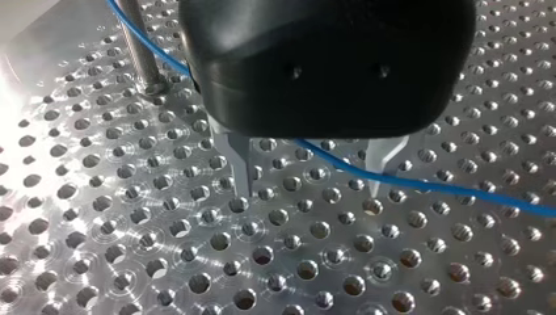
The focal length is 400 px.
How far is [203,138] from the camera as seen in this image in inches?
8.43

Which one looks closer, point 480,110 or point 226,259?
point 226,259

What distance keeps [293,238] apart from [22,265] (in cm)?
11.6

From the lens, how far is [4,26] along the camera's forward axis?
27.4cm

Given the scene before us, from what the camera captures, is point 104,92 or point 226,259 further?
point 104,92

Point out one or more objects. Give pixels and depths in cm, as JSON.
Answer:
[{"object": "upright post", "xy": [140, 50], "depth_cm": 21.3}]

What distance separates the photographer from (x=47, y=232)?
0.180 m

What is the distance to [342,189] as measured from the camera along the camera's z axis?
19.5 cm

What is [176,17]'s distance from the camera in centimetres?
28.1

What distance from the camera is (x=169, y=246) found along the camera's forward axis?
0.176 m

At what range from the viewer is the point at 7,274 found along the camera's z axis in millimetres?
168

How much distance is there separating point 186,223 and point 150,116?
0.075m

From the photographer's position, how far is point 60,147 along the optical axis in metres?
0.210

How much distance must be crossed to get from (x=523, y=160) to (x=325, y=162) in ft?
0.335

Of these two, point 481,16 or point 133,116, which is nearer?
point 133,116

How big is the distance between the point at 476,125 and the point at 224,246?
151 mm

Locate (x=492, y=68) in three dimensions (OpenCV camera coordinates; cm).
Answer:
(13.1, -6.3, 24.9)

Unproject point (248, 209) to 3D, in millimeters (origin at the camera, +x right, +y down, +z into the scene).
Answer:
(-16, 19, 188)
